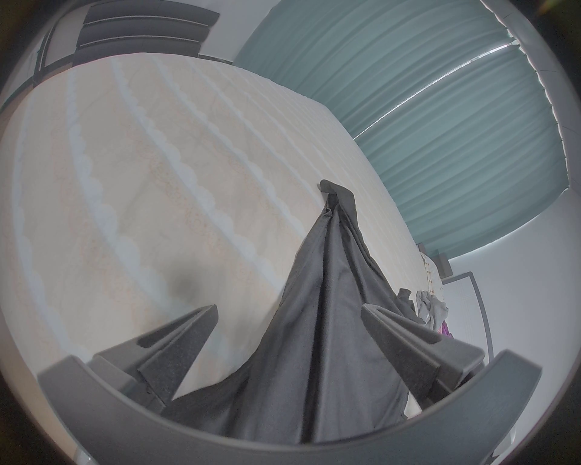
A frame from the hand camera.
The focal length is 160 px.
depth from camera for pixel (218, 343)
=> 9.2cm.
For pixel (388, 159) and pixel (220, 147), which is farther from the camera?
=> Pixel (388, 159).
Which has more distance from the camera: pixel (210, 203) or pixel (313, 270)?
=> Pixel (313, 270).
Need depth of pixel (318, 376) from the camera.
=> 12.3cm.
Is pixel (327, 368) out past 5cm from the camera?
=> Yes.
